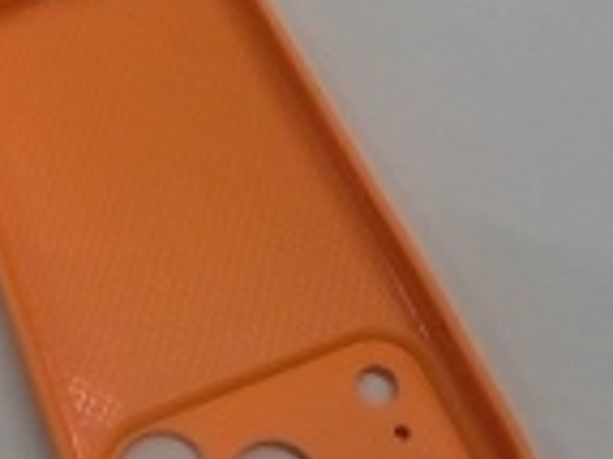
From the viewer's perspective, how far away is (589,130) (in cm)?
21.3

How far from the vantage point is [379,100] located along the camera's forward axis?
0.212 meters

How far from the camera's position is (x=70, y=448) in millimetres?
163

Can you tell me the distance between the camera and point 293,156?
20.2cm

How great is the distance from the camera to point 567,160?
0.209 metres

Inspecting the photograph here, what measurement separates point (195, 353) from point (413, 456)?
0.147 feet

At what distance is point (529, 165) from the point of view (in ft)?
0.680

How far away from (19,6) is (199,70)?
4.7 cm

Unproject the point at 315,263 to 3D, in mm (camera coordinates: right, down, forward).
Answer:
(1, 7, 191)

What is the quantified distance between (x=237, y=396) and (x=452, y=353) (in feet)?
0.133

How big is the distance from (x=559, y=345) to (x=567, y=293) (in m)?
0.011

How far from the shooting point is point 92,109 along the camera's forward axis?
8.04 inches

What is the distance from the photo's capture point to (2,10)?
215mm

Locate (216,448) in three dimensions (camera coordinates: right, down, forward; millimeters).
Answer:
(-17, 41, 171)

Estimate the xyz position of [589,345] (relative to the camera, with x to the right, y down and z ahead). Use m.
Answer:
(0.053, 0.023, 0.189)

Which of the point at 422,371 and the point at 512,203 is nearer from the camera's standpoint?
the point at 422,371

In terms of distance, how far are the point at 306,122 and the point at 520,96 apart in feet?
0.154

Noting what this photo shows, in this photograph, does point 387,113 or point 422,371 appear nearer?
point 422,371

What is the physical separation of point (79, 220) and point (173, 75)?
0.041 meters

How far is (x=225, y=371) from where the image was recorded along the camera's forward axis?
17.8 centimetres
